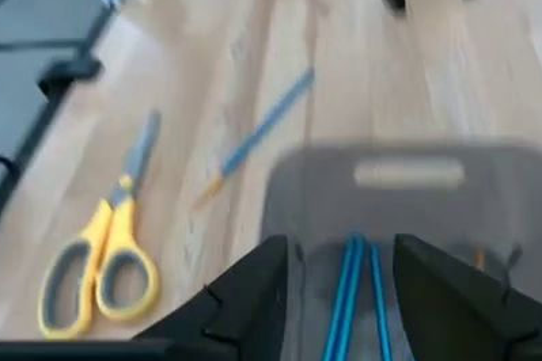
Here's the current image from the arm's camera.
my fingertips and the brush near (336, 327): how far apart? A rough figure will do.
About 6 inches
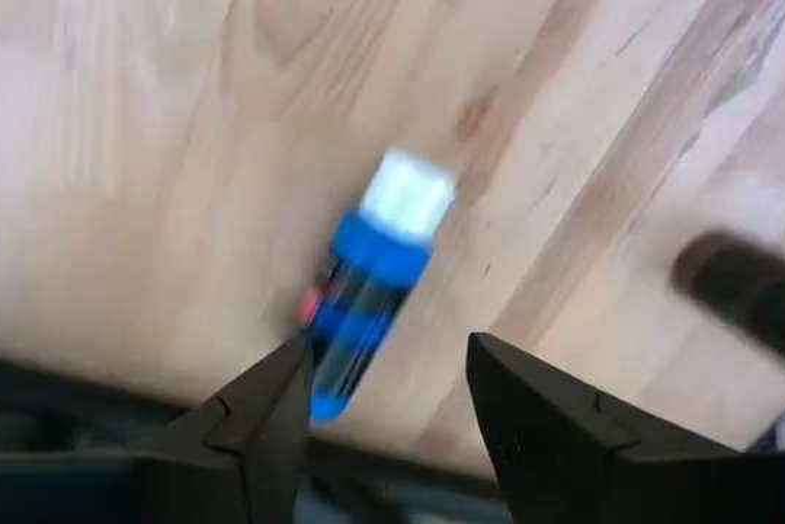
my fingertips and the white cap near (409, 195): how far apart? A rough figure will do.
About 3 inches
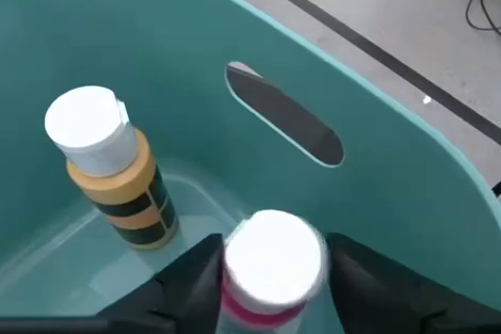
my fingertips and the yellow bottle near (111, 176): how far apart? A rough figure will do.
About 3 inches
